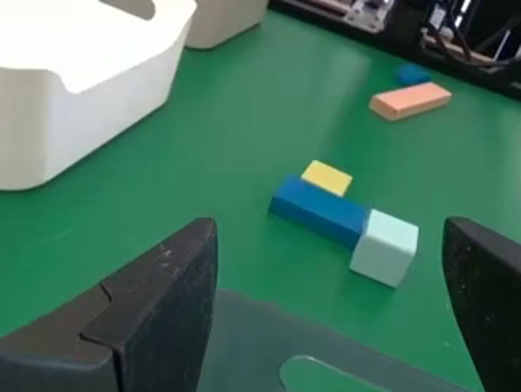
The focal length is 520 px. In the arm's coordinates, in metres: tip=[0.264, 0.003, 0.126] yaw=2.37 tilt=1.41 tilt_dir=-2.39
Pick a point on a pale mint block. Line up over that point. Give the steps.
Pale mint block: pixel (385, 247)
Where the gripper would land: below the image
Gap right in the image ≈ 0.080 m
Gap up in the image ≈ 0.147 m
Image right, in the arm's axes = (cos(yaw), sin(yaw)) = (cos(2.37), sin(2.37)) = (-0.717, 0.697)
Image up, in the arm's axes = (-sin(yaw), cos(yaw)) = (-0.697, -0.717)
Move = gap right × image right + gap up × image up = 0.080 × (-0.717, 0.697) + 0.147 × (-0.697, -0.717) = (-0.160, -0.050) m
New position = tip + move = (0.264, 0.003) + (-0.160, -0.050) = (0.104, -0.047) m
Distance to move = √((-0.160)² + (-0.050)²) = 0.168 m
Lined up before moving (within 0.02 m)? 0.168 ≥ 0.02, so no
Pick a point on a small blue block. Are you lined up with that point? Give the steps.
Small blue block: pixel (304, 204)
Where the gripper would land: below the image
Gap right in the image ≈ 0.036 m
Gap up in the image ≈ 0.187 m
Image right, in the arm's axes = (cos(yaw), sin(yaw)) = (cos(2.37), sin(2.37)) = (-0.717, 0.697)
Image up, in the arm's axes = (-sin(yaw), cos(yaw)) = (-0.697, -0.717)
Move = gap right × image right + gap up × image up = 0.036 × (-0.717, 0.697) + 0.187 × (-0.697, -0.717) = (-0.156, -0.109) m
New position = tip + move = (0.264, 0.003) + (-0.156, -0.109) = (0.108, -0.106) m
Distance to move = √((-0.156)² + (-0.109)²) = 0.190 m
Lined up (within 0.02 m)? 0.190 ≥ 0.02, so no
